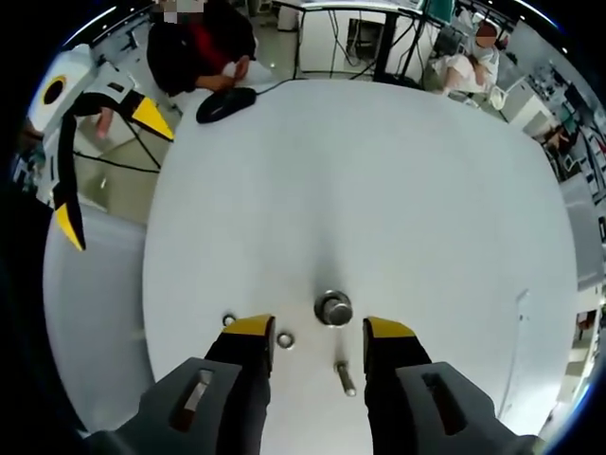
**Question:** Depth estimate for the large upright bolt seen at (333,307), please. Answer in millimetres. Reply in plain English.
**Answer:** Looking through the camera, the large upright bolt seen at (333,307) is about 135 mm away.

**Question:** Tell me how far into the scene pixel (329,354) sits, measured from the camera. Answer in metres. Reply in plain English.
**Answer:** The camera sees pixel (329,354) at a depth of 0.183 m.

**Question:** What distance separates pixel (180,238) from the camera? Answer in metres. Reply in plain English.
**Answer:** The estimated depth of pixel (180,238) from the camera is 0.221 m.

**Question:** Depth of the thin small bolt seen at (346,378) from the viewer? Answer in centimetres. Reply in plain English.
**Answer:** Along the camera's viewing axis, the thin small bolt seen at (346,378) is 14.5 cm out.

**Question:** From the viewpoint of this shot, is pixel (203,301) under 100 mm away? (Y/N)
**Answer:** N

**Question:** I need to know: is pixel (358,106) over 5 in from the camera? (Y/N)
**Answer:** Y

